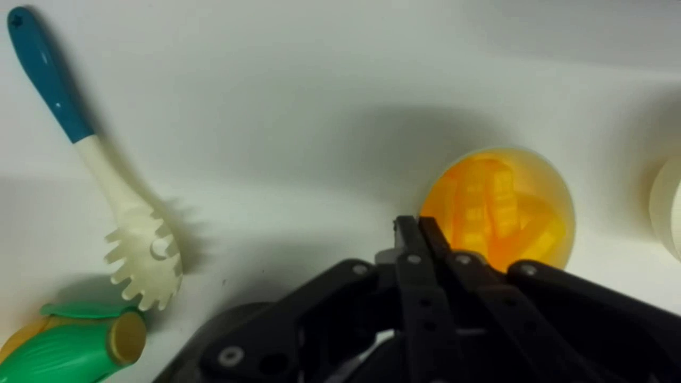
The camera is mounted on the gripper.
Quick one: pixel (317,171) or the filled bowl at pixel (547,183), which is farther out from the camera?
pixel (317,171)
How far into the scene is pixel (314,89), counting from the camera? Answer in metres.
~0.201 m
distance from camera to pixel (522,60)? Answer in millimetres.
~195 mm
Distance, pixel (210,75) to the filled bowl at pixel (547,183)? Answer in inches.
~6.8 in
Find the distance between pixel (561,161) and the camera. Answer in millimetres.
~203 mm
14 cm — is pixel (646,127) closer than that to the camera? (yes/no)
no
